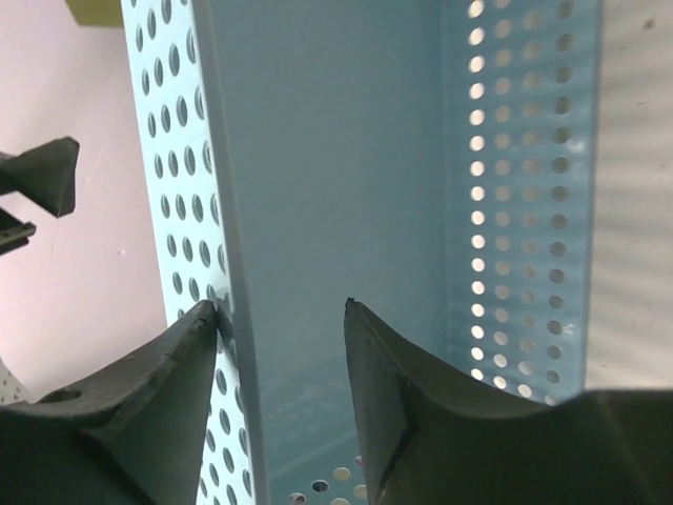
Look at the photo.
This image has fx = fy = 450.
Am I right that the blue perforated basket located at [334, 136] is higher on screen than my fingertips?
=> yes
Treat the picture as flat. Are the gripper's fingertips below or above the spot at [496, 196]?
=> below
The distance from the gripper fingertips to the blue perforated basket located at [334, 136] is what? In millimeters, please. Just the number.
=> 97
